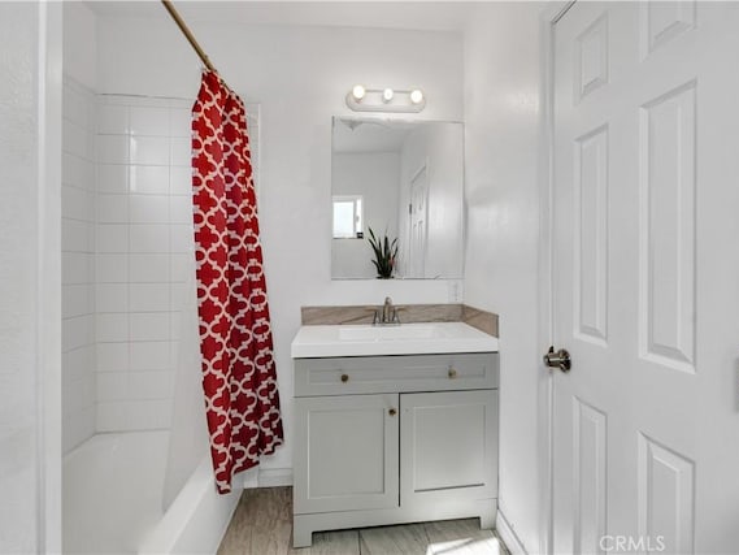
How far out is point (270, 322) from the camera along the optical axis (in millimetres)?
2293

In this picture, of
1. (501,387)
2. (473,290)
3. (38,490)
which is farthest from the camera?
(473,290)

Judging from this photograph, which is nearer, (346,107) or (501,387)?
(501,387)

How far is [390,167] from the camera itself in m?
2.34

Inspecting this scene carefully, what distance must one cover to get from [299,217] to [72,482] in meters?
1.50

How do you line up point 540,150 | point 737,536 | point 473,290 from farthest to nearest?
point 473,290, point 540,150, point 737,536

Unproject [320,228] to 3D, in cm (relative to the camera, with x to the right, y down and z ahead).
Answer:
(-28, -28, 234)

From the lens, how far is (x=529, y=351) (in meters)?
1.54

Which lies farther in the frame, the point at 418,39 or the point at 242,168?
the point at 418,39

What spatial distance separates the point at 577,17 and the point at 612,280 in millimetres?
815

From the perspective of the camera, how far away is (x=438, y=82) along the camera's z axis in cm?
239

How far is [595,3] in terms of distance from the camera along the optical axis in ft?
3.75

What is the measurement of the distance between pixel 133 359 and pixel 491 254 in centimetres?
166

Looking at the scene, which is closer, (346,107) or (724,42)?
(724,42)

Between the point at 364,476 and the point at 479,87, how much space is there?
1.96 meters

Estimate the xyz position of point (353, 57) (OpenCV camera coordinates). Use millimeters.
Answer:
(-86, -1248, 2348)

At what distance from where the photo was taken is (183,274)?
1.81 m

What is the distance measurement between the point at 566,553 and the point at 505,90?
1.74 metres

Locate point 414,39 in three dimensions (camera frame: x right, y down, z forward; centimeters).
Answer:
(26, -137, 237)

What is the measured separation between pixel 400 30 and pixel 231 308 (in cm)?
181

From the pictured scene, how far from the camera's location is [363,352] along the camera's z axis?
179 centimetres

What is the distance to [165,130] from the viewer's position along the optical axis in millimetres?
1809

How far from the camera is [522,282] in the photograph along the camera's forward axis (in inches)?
62.0
